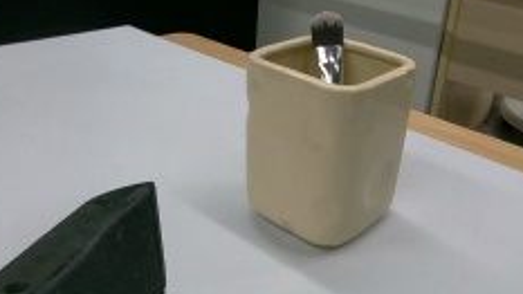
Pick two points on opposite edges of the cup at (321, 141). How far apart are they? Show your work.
Actual size ≈ 9.3 cm
Opposite edges: (248, 135), (402, 149)
Size in pixels = √((402 - 248)² + (149 - 135)²) = 155 px
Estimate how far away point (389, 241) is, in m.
0.31
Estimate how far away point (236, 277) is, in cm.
27.1
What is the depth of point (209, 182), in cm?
35.3
